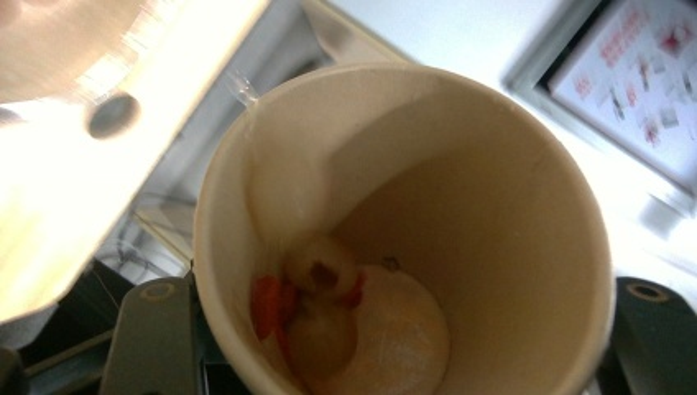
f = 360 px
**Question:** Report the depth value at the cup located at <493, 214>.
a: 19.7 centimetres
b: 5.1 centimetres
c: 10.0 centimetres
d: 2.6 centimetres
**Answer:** c

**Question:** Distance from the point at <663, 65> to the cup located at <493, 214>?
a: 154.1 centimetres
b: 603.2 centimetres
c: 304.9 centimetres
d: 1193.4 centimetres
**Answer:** a

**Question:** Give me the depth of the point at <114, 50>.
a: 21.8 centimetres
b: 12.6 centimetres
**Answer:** b

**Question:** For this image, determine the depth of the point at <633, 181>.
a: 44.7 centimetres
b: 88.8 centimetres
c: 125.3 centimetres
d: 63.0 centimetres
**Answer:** c

